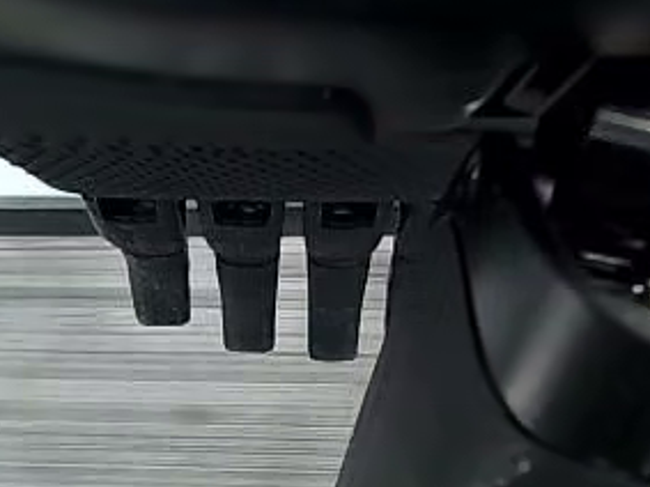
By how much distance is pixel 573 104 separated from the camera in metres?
0.053

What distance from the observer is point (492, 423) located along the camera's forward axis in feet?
0.182

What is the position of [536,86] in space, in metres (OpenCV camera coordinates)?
(0.015, -0.011, 0.050)

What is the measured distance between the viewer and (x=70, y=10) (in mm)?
45

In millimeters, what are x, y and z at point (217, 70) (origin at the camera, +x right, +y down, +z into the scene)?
(-7, -12, 49)

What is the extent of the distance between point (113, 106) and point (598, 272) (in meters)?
0.039

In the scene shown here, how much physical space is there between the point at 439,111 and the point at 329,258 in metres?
0.096

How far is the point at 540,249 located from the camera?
0.051 m

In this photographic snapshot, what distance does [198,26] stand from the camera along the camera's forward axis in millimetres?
46

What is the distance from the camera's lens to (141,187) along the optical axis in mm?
89

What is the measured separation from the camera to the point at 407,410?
0.205ft

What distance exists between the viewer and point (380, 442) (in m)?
0.067

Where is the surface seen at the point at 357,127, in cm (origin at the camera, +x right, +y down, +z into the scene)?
(0.2, -0.9, 5.3)

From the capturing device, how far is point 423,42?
0.152 feet
